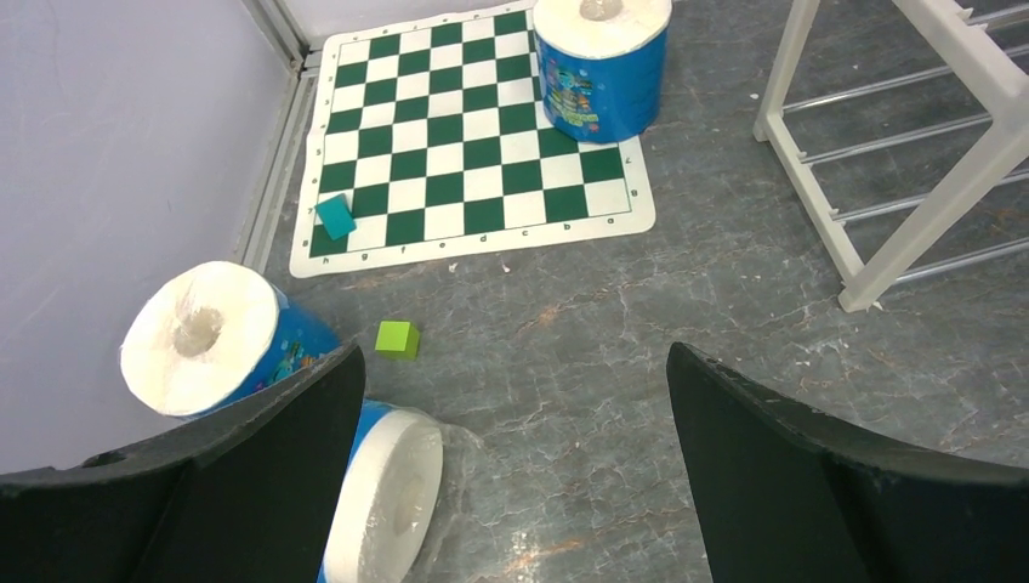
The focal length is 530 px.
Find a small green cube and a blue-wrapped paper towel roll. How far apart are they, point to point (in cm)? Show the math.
Small green cube: pixel (398, 333), depth ≈ 41.1 cm
Blue-wrapped paper towel roll: pixel (602, 37), depth ≈ 40.9 cm
Difference across the image ≈ 28.1 cm
Depth difference = 41.1 - 40.9 = 0.2 cm
Total distance = √(difference across the image² + depth difference²) = √(28.1² + 0.2²) = 28.1 cm
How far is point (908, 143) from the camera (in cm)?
44.4
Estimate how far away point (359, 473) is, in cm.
28.3
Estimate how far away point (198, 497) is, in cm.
7.1
